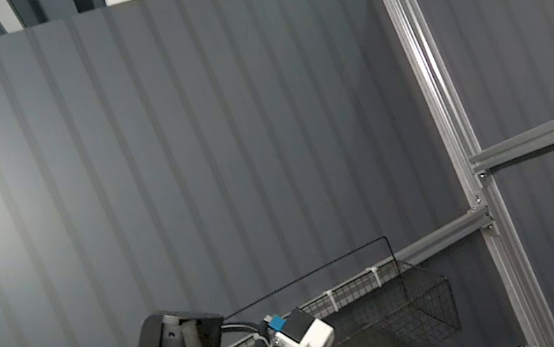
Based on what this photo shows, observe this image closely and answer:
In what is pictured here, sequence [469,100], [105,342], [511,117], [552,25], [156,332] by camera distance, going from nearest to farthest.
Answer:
[156,332] → [552,25] → [105,342] → [511,117] → [469,100]

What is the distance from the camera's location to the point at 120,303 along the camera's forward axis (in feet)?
2.434

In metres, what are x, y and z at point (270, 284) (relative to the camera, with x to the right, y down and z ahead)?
(-0.007, 0.175, 0.787)

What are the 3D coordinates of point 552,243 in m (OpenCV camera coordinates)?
(0.493, 0.115, 0.769)

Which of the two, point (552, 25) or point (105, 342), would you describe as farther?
point (105, 342)

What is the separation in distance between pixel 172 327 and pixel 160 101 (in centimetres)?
47.6

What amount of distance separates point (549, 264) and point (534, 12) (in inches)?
16.41

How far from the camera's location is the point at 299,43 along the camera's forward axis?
88.8 cm

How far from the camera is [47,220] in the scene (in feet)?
2.459

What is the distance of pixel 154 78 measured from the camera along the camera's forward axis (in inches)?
32.43

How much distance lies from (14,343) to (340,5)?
748 millimetres

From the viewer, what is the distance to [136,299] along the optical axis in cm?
74.7

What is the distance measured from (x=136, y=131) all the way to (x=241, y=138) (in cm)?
16.3

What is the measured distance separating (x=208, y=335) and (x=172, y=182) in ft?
1.353

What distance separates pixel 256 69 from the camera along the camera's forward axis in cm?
86.0

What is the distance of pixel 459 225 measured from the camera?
848 mm

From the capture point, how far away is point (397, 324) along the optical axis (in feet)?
2.589

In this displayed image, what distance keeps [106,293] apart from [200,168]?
229mm

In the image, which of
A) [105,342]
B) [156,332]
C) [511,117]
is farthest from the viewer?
[511,117]

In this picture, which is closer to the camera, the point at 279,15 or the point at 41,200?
the point at 41,200

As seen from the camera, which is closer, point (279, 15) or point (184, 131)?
point (184, 131)

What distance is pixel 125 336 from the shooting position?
28.85 inches

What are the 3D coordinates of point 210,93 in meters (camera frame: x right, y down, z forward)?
(-0.105, -0.122, 0.836)
